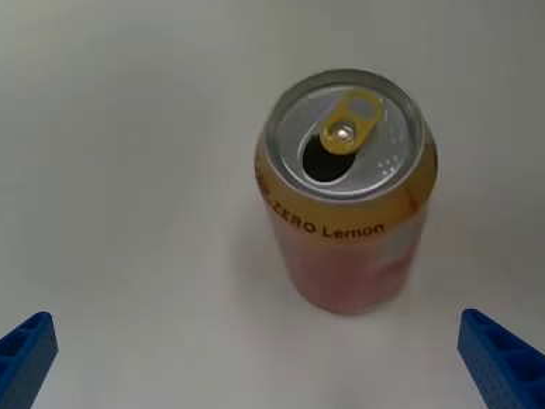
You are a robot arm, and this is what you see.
Q1. What depth would a depth sensor at the camera report for the can in meters? Just the number.
A1. 0.180

Q2. Set the gripper width for the can: how wide is it in meters? Just the number.
A2. 0.062

